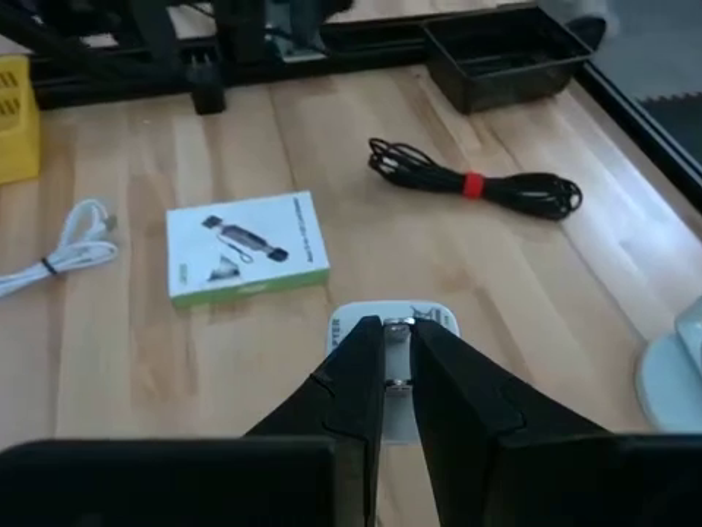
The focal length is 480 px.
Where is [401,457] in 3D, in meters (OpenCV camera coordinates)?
(0.031, 0.118, 0.290)

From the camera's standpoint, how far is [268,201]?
392 mm

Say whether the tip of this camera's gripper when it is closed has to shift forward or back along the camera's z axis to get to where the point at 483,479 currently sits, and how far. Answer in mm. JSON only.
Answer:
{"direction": "back", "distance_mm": 44}

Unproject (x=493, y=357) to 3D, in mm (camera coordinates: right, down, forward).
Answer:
(100, 66, 332)

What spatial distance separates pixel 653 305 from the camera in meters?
0.362

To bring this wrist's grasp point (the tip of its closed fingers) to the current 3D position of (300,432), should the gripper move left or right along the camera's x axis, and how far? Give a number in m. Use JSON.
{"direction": "left", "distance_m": 0.019}

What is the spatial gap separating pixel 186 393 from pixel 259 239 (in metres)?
0.123

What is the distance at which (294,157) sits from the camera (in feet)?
1.458

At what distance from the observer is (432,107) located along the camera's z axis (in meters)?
0.498

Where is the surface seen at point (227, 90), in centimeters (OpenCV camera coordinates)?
(-13.0, -18.2, 50.1)

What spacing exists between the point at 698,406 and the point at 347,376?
0.330 metres

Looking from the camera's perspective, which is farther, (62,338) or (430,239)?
(430,239)

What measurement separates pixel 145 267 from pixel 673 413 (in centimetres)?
38.4

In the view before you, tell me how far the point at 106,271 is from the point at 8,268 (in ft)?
0.240

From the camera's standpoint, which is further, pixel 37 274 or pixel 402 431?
pixel 37 274

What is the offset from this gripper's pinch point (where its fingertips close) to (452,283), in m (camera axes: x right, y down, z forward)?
(0.066, -0.003, 0.259)

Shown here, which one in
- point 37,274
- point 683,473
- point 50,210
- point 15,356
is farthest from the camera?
point 50,210

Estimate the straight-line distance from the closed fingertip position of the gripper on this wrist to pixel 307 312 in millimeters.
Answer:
244

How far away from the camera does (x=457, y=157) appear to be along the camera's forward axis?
1.487 ft

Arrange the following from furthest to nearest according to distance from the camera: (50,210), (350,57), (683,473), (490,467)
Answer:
(350,57), (50,210), (490,467), (683,473)

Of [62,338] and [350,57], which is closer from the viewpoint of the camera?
[62,338]

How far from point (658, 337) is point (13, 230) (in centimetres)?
50.5

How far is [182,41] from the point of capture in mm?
517

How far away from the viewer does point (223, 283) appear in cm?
34.3

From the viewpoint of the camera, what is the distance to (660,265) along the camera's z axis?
38.6 cm

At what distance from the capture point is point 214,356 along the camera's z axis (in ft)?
1.069

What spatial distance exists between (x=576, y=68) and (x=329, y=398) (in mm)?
538
